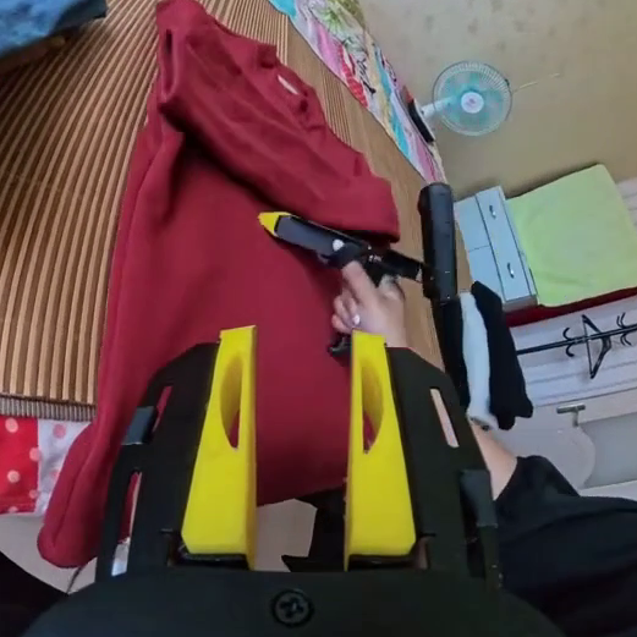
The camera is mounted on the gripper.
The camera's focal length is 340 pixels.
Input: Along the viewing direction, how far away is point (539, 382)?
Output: Approximately 230.3 cm.
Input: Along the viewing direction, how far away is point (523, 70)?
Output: Approximately 146.3 cm.
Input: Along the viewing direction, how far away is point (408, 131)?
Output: Approximately 134.0 cm.
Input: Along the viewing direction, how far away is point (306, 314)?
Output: Approximately 35.7 cm.
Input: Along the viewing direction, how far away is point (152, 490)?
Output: Approximately 6.6 cm.
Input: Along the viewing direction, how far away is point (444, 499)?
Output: Approximately 6.7 cm.
